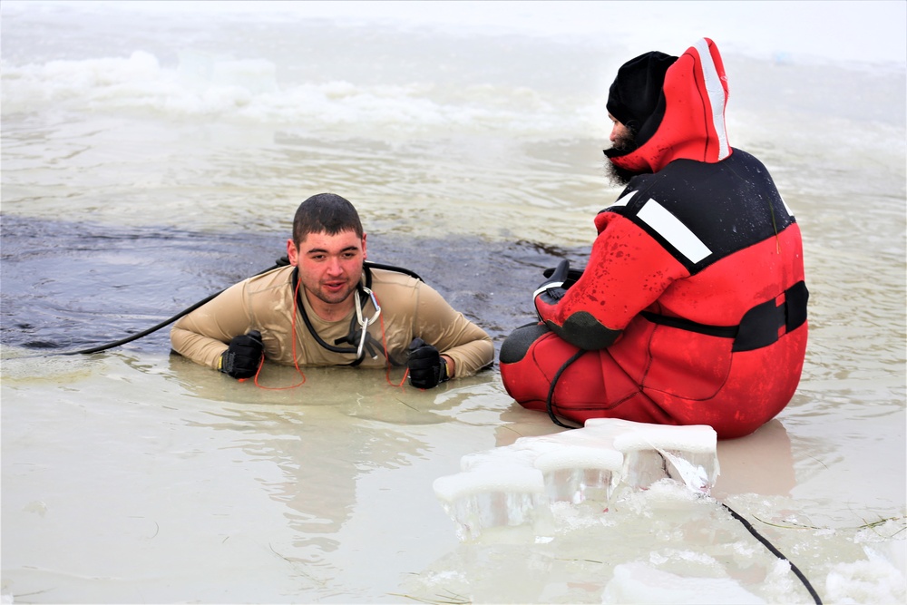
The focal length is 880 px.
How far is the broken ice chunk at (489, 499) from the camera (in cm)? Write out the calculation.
Edge pixels: (440, 502), (544, 480)
True size: about 33.4 cm
Size in pixels = sqrt((544 - 440)^2 + (502 - 480)^2) = 106 px
Depth = focal length * true size / size in pixels = 880 * 33.4 / 106 = 277.3 cm
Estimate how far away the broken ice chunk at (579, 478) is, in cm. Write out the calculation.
Edge pixels: (535, 460), (622, 466)
True size: about 30.4 cm
Size in pixels = sqrt((622 - 535)^2 + (466 - 460)^2) = 87 px
Depth = focal length * true size / size in pixels = 880 * 30.4 / 87 = 307.5 cm
